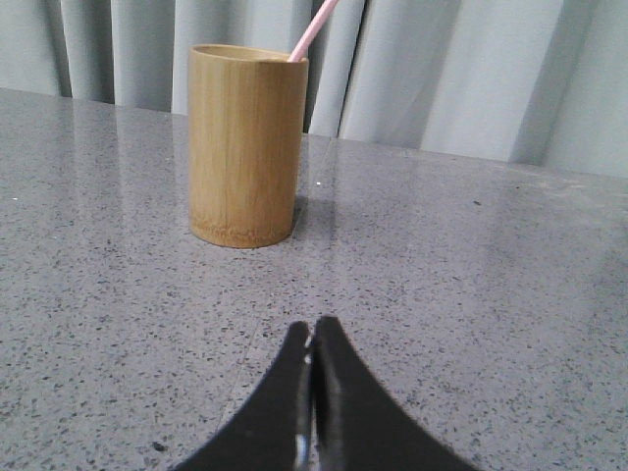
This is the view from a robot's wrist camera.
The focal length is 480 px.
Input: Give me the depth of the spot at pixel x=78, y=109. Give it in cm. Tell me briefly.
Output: Depth: 64.6 centimetres.
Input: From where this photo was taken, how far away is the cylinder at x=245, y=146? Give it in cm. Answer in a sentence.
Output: The cylinder at x=245, y=146 sits about 31.0 centimetres away.
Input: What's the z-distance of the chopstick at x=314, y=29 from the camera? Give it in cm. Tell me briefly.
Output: 33.7 centimetres, roughly.
